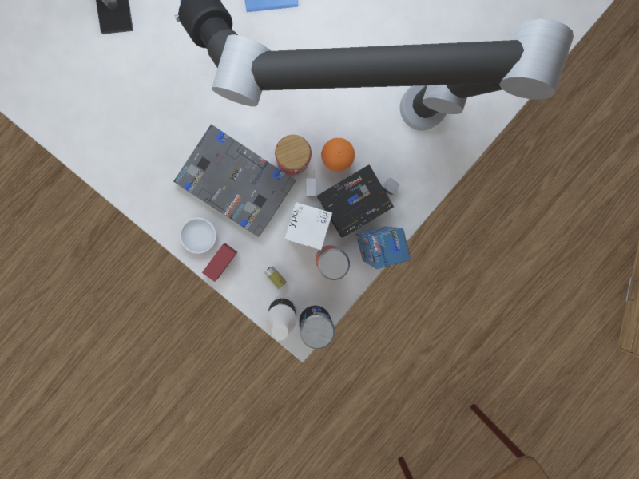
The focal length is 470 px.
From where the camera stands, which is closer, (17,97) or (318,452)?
(17,97)

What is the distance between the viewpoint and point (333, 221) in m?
1.03

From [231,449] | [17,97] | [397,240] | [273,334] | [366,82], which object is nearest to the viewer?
[366,82]

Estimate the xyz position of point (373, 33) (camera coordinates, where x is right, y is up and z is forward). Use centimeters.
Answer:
(12.3, 47.1, 106.3)

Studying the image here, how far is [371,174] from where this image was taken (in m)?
1.03

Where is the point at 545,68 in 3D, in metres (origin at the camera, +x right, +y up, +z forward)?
(0.318, 0.242, 0.657)

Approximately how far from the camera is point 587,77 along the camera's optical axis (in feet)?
6.38

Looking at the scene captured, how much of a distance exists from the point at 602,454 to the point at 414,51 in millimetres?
2105

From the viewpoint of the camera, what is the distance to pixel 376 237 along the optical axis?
0.90 meters

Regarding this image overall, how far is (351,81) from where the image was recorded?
2.379 feet

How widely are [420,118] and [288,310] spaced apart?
51.6 cm

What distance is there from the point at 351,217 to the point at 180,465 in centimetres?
146.6

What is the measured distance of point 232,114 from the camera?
3.453 ft

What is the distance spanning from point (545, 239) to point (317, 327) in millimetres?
1391

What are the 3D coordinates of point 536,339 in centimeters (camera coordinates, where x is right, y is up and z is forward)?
(92.3, -42.7, 198.3)

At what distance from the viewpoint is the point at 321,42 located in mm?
1057

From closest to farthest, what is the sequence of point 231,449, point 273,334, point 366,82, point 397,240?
point 366,82 → point 273,334 → point 397,240 → point 231,449

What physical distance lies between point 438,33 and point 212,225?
677 mm

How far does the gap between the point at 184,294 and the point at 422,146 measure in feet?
3.95

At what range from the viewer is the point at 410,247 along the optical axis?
1.93 metres

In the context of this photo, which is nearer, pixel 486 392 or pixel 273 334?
pixel 273 334

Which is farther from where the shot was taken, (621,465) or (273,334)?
(621,465)

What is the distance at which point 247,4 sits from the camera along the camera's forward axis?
3.375 feet
